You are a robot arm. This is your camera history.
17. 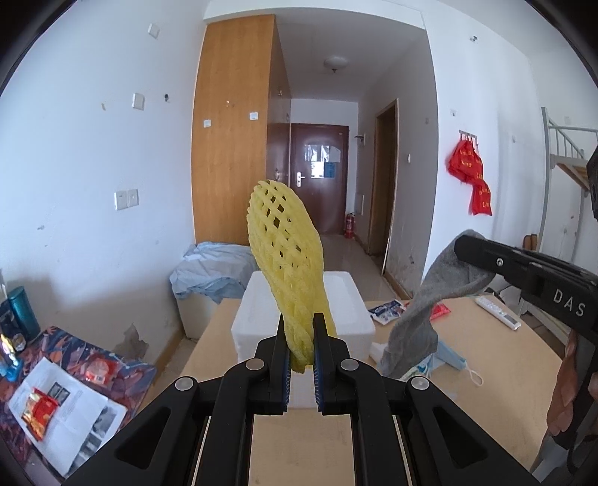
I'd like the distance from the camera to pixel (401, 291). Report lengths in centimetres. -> 205.5
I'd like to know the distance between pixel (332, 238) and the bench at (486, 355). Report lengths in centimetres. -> 368.8
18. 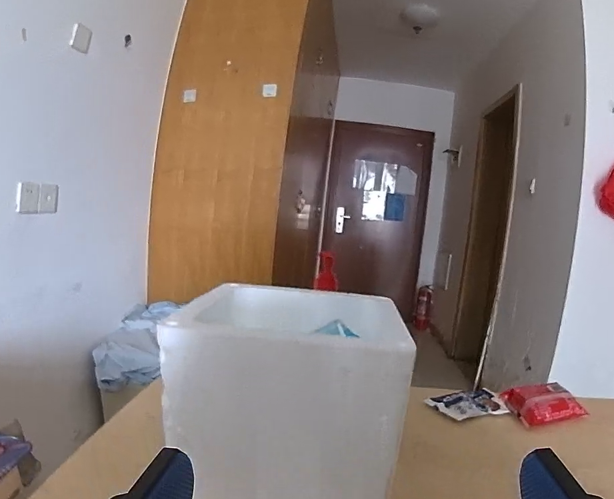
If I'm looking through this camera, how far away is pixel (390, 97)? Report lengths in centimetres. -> 408.2
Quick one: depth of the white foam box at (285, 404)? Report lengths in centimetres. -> 25.0
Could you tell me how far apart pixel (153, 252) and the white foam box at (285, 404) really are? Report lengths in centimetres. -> 167.5
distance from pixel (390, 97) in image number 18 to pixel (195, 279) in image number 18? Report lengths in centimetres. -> 318.9
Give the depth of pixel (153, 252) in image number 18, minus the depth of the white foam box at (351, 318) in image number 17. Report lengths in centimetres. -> 149.3
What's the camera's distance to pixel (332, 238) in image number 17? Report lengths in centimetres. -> 400.5
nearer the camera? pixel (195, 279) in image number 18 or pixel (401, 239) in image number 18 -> pixel (195, 279) in image number 18
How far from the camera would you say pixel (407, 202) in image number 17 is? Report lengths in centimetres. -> 197.4
